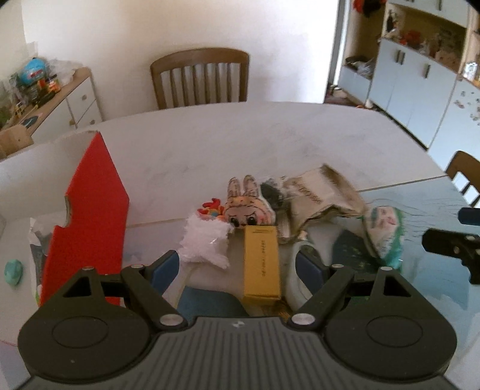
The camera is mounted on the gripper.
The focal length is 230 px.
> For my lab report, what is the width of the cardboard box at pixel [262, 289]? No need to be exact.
The cardboard box at pixel [262, 289]: about 3 cm.
